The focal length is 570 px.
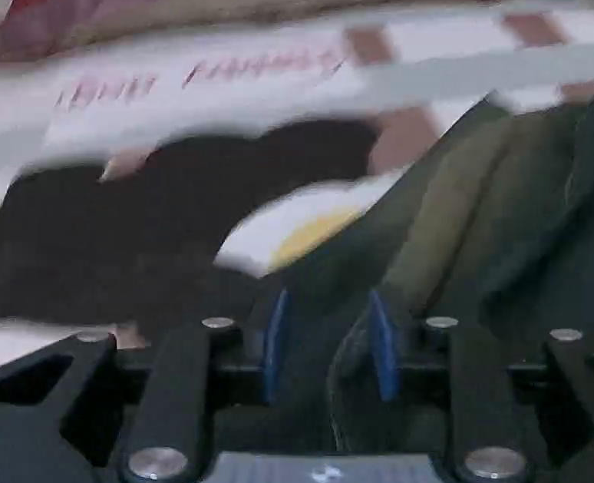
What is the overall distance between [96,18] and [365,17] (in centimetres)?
28.5

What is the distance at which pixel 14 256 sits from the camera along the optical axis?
1.237ft

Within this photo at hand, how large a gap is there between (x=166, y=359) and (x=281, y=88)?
0.433 meters

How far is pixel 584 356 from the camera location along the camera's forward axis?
8.5 cm

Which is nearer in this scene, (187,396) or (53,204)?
(187,396)

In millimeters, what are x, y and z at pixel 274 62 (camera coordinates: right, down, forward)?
(-22, -166, 519)

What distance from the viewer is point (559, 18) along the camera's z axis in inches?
22.68

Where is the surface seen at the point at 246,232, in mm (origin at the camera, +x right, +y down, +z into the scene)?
(-35, -6, 400)

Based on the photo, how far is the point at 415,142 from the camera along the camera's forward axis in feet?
1.487

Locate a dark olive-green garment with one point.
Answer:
(586, 226)

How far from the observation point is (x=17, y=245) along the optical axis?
38.3cm

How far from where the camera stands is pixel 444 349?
97mm

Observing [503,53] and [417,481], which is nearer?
[417,481]

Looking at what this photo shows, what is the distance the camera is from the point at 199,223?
1.326ft

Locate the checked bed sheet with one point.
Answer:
[470,57]

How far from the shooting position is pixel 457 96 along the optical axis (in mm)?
487

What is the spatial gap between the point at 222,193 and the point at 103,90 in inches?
7.01

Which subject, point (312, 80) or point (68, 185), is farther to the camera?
point (312, 80)

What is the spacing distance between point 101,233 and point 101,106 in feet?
0.490
